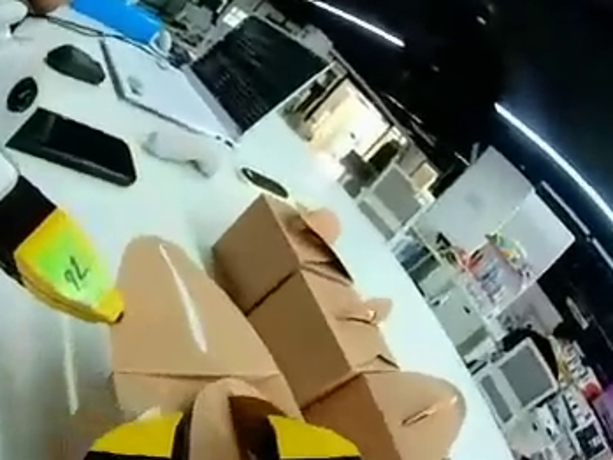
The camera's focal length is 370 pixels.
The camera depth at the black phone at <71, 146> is 0.30m.
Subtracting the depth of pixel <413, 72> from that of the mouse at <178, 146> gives -4.73m.
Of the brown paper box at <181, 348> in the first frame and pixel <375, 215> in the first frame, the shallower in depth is the brown paper box at <181, 348> in the first frame.
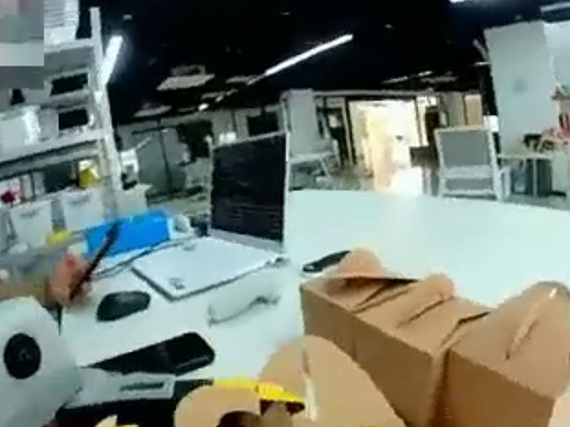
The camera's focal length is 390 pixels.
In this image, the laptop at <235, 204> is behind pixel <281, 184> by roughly 0.15m.
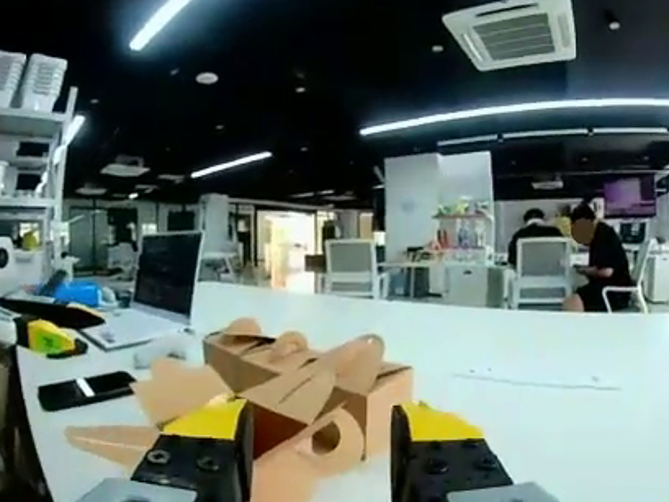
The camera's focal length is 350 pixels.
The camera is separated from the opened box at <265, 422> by 0.28m.
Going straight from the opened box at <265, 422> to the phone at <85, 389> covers 0.33m.
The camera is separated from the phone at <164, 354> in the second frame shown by 0.43m.
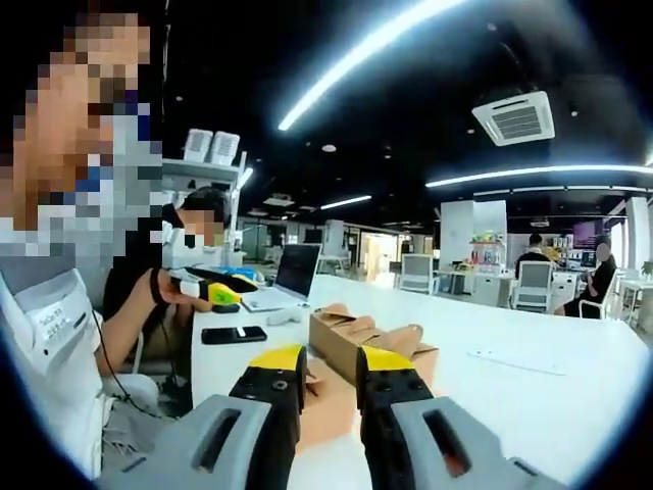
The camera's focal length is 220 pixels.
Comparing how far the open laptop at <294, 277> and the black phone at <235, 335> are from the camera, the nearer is the black phone.
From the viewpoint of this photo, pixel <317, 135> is 3.03m away.
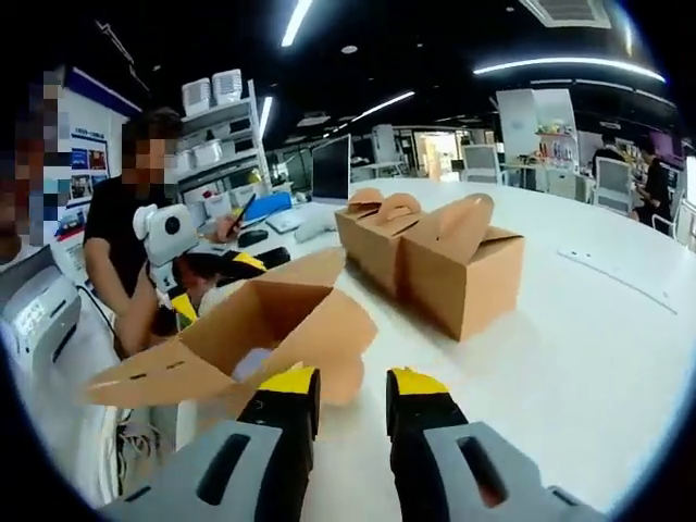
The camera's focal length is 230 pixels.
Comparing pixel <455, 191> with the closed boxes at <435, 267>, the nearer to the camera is the closed boxes at <435, 267>.
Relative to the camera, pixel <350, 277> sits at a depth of 0.35m.
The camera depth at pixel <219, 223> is 0.74m.
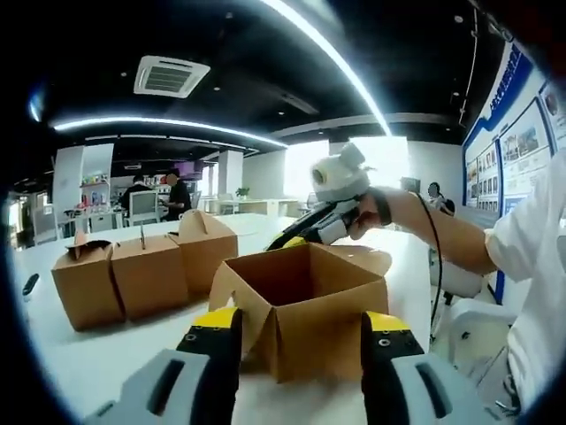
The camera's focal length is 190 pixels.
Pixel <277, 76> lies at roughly 2.14m from the camera.
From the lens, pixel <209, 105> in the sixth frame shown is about 2.74m away.
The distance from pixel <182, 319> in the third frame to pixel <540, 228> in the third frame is 2.62m.
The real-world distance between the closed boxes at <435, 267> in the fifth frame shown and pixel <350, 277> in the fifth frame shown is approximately 0.17m.
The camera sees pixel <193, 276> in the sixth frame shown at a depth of 0.23m.
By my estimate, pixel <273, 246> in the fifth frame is 0.56m from the camera.
